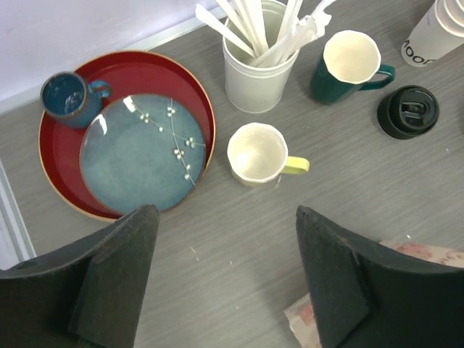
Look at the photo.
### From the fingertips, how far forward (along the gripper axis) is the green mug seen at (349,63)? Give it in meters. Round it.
Depth-wise, along the approach, the green mug seen at (349,63) lies in front of the fingers by 0.34 meters.

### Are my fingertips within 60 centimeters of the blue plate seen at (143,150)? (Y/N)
Y.

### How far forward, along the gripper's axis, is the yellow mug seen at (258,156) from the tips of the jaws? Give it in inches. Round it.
The yellow mug seen at (258,156) lies ahead of the gripper tips, along the gripper axis, by 8 inches.

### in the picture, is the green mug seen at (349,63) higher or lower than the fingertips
The green mug seen at (349,63) is higher in the picture.

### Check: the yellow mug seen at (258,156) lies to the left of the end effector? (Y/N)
N.

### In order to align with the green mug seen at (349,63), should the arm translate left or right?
Relative to the end effector, the green mug seen at (349,63) falls on the right.

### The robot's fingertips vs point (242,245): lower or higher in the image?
In the image, the robot's fingertips appear higher than point (242,245).

